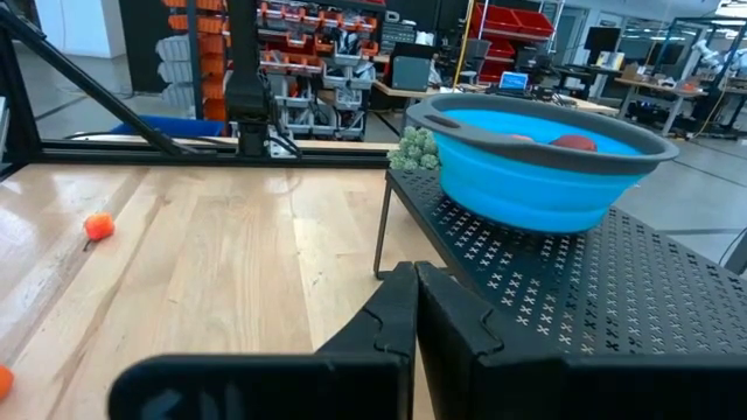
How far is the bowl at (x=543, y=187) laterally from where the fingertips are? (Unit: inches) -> It comes to 4.1 in to the right.
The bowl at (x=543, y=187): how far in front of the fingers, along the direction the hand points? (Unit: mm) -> 151 mm more.
